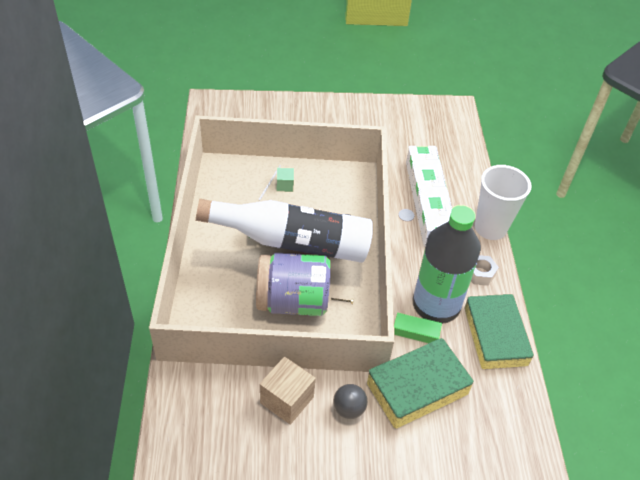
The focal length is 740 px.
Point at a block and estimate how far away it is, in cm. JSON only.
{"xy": [416, 328], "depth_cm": 98.8}
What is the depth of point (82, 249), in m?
1.390
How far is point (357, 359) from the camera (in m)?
0.940
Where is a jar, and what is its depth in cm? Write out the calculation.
Location: (293, 284)
Opposite edges: (257, 282), (328, 286)
Size in the image = √((328 - 257)² + (286 - 282)²) = 71 px
Actual size ≈ 9.2 cm
Depth = focal length × actual size / size in the image = 740 × 9.2 / 71 = 95.9 cm
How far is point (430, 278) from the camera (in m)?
0.958
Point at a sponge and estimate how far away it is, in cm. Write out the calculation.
Location: (419, 382)
Opposite edges: (378, 401), (460, 362)
Size in the image = √((460 - 378)² + (401 - 362)²) = 91 px
Actual size ≈ 11.8 cm
Depth = focal length × actual size / size in the image = 740 × 11.8 / 91 = 96.0 cm
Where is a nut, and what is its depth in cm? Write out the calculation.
Location: (487, 266)
Opposite edges: (481, 284), (490, 257)
Size in the image = √((490 - 481)² + (284 - 257)²) = 28 px
Actual size ≈ 4.2 cm
Depth = focal length × actual size / size in the image = 740 × 4.2 / 28 = 111.0 cm
